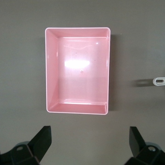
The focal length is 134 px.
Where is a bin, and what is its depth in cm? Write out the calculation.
Location: (51, 68)
Edge pixels: (77, 27), (77, 113)
Size in the image = 113 - 27 = 86 px
Real size ~ 32.8 cm
Distance from the camera = focal length * real size / size in the image = 134 * 32.8 / 86 = 51.1 cm
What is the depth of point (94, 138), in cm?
62.0
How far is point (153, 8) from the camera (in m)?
0.557
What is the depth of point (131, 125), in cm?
60.4
